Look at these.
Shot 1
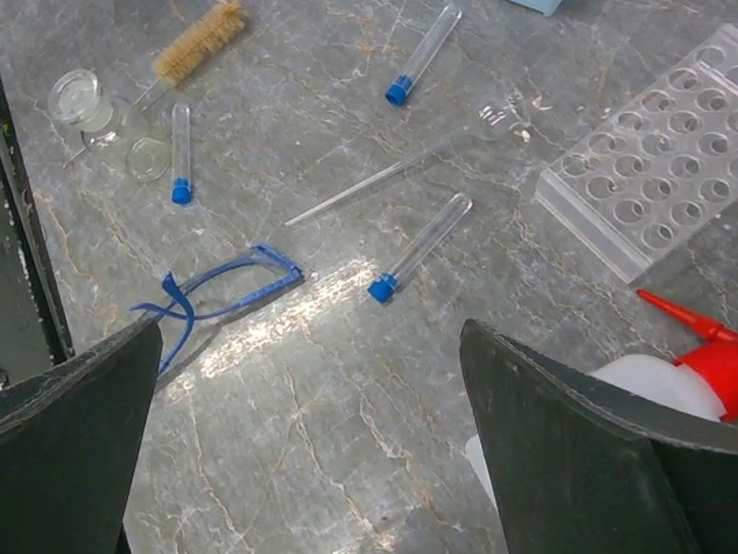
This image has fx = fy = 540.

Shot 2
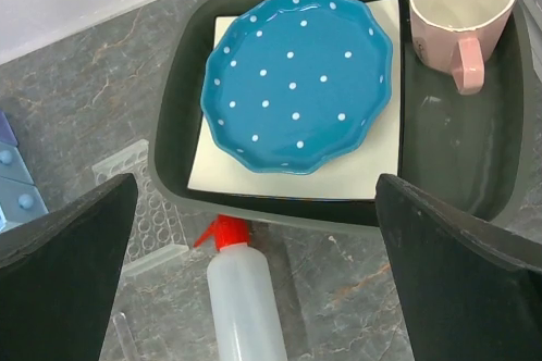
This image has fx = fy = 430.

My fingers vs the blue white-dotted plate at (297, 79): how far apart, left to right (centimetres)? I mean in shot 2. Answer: right 4.1
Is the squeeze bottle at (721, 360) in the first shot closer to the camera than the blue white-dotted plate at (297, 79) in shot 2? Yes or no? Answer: Yes.
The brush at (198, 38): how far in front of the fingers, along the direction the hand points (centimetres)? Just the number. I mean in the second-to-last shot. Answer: 33.1
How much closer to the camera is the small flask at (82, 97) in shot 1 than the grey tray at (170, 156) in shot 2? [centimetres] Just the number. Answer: 11.9
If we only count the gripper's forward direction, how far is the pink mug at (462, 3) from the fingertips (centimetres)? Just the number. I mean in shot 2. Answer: 24.5
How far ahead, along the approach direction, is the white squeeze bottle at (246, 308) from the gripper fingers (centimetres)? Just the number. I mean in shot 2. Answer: 3.7
